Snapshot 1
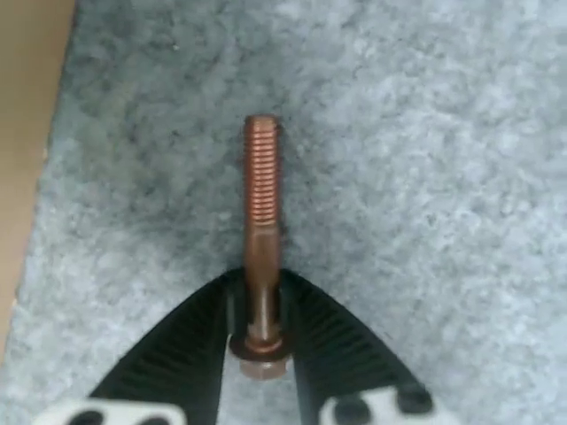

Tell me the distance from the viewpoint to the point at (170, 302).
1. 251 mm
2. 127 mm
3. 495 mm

2

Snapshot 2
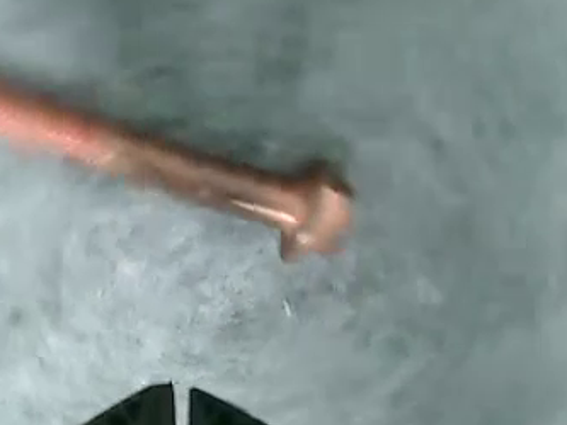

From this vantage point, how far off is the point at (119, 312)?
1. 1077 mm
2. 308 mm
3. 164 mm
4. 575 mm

3

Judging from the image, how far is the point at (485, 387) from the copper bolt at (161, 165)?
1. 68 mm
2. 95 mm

2

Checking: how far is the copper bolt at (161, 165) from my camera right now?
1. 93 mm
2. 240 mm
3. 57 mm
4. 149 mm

4

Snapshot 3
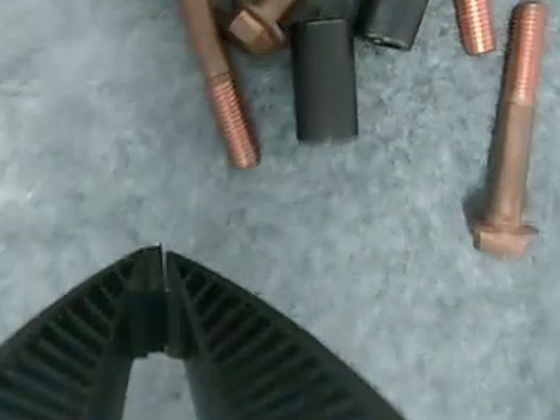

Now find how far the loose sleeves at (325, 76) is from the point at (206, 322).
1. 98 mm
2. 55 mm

1

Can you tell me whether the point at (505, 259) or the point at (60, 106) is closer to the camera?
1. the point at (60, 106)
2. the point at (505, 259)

1

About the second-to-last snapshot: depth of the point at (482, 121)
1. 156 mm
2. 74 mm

1

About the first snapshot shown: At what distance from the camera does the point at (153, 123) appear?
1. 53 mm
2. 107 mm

2

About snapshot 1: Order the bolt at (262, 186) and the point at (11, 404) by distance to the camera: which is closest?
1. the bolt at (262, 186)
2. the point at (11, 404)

1

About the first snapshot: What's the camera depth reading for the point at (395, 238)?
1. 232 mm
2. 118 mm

2

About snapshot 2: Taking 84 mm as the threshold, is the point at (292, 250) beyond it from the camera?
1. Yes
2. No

1

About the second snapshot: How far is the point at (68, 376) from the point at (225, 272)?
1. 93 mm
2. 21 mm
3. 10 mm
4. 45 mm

4

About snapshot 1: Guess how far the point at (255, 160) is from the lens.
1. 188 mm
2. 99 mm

2

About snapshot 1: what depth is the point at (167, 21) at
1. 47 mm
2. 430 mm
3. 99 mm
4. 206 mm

3

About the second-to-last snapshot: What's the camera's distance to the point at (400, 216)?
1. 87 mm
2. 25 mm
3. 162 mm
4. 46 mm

3

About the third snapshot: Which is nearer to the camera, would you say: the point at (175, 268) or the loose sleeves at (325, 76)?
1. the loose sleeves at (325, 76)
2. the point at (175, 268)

2

